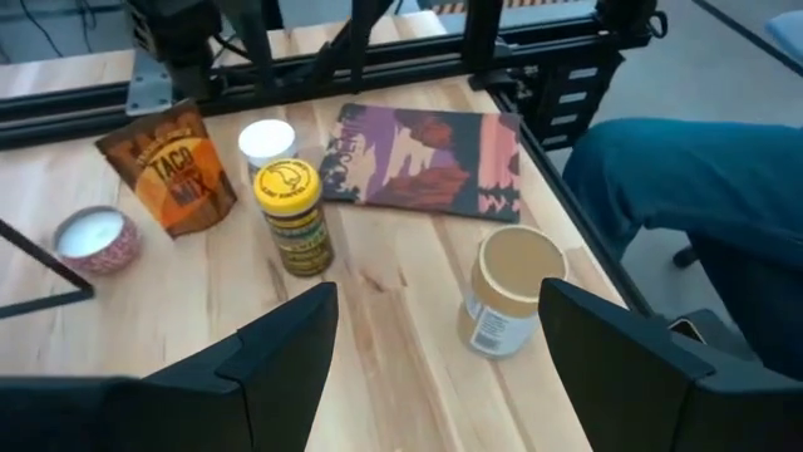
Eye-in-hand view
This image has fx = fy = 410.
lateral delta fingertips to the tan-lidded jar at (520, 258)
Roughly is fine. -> Right: 65 mm
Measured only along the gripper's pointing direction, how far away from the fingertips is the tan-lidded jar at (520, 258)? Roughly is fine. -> 149 mm
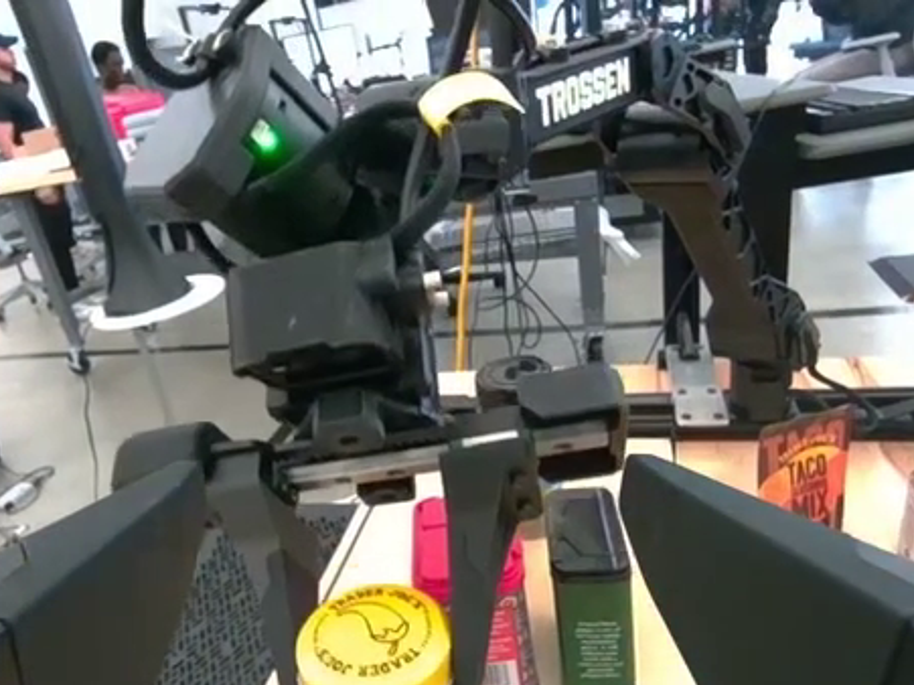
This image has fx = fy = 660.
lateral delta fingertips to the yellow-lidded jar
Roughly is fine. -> Left: 7 mm
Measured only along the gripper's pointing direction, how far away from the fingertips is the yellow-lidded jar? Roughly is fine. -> 67 mm
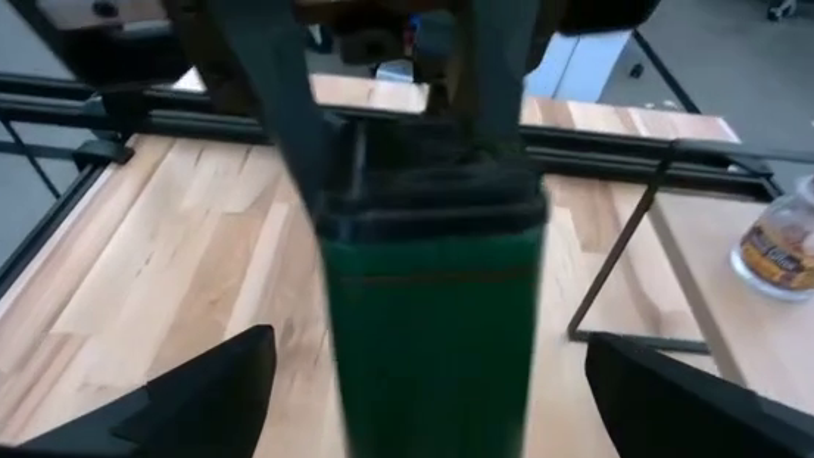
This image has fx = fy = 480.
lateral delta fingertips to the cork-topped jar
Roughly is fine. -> Right: 180 mm
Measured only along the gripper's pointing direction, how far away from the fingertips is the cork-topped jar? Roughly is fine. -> 115 mm
